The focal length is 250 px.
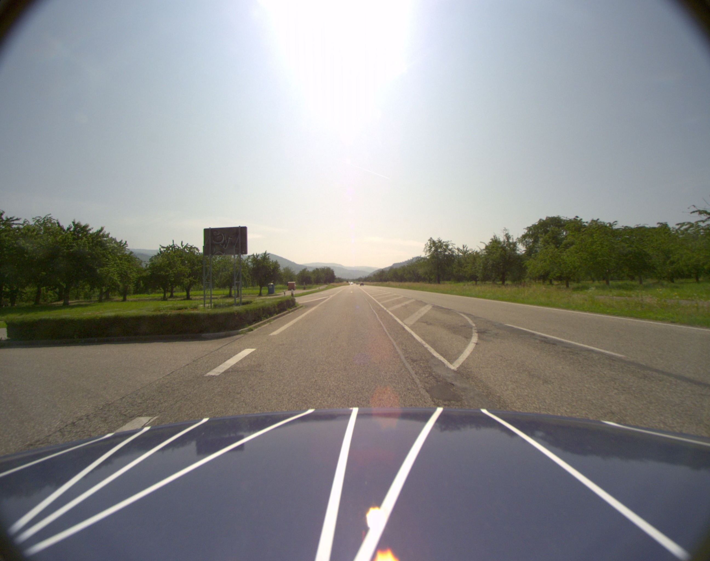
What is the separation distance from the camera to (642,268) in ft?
73.7

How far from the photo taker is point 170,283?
3086 centimetres

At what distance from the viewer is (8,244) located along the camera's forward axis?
22.8 meters

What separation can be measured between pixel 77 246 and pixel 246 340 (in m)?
27.3

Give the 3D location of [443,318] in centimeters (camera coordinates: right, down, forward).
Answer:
(362, 148, 1033)

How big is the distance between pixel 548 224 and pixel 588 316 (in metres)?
69.2

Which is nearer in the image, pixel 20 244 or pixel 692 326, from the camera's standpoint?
pixel 692 326

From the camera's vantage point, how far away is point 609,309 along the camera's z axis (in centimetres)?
1092

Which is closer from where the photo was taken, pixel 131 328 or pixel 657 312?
pixel 131 328

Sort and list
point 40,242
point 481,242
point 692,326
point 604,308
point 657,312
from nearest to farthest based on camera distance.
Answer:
point 692,326 → point 657,312 → point 604,308 → point 40,242 → point 481,242

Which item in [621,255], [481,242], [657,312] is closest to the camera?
[657,312]

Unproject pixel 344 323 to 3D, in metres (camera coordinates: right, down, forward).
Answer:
(-0.48, 1.61, 10.05)

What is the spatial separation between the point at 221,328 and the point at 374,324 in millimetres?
5225

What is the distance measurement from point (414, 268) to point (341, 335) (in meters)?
69.5

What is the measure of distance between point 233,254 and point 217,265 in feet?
105

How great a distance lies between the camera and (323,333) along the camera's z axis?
815 centimetres

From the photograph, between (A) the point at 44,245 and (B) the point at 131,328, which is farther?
(A) the point at 44,245

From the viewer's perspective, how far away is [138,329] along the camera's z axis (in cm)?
753

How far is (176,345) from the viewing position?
7.24 metres

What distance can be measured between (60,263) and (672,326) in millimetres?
38127

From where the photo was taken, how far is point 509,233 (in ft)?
103

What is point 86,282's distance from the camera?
2613 centimetres

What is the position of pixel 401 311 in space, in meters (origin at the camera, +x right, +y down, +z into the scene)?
(2.40, 1.51, 13.33)
